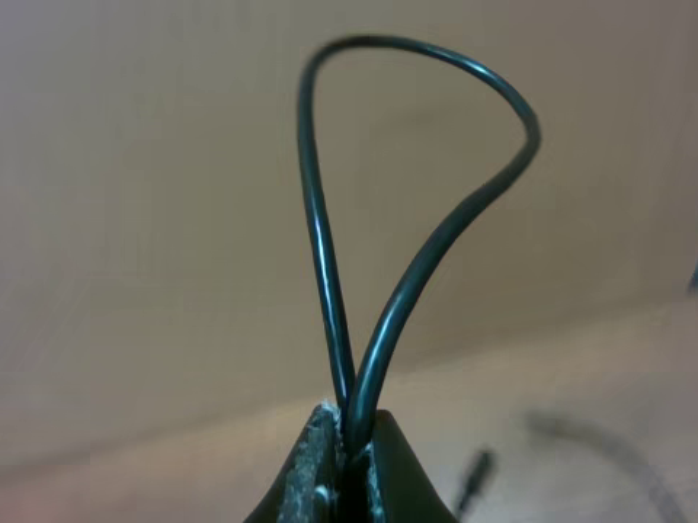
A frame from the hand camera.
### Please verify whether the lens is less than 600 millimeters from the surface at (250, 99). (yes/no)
yes

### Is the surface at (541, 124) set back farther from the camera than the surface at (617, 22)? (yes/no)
yes

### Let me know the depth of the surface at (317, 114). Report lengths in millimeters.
Depth: 315 millimeters.

